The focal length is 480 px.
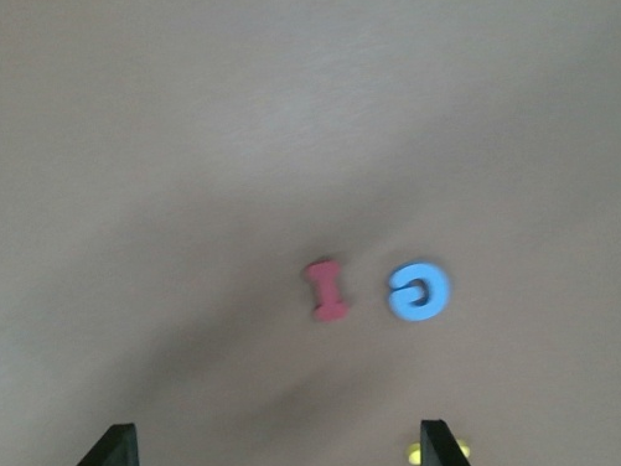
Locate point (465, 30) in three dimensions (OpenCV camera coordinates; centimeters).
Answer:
(7.9, -10.4, 24.8)

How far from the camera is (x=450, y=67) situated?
0.250m

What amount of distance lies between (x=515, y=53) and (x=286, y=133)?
12.6 cm

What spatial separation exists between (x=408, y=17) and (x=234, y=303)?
0.173 m

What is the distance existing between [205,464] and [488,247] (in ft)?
0.664

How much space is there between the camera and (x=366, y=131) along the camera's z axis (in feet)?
0.827

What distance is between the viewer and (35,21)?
236 millimetres

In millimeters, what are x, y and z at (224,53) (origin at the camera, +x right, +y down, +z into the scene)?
(-43, -89, 243)

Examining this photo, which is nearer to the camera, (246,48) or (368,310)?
(246,48)

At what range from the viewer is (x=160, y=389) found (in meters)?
0.262

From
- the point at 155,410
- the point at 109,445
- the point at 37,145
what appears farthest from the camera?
the point at 155,410

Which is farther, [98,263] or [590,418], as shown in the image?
[590,418]

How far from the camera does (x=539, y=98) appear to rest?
255 mm

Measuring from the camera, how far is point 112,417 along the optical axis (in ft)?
0.861

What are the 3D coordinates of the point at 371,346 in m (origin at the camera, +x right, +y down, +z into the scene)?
(0.034, 0.064, 0.266)

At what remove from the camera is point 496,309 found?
0.879 ft

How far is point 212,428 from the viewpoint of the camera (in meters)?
0.267

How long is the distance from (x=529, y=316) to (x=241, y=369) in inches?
6.54

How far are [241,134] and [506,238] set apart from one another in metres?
0.154

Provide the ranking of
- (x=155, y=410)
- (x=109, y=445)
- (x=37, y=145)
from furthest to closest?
(x=155, y=410) > (x=37, y=145) > (x=109, y=445)

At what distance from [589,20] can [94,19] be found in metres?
0.251

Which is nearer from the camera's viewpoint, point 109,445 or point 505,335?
point 109,445

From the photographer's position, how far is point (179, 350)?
26.0 cm
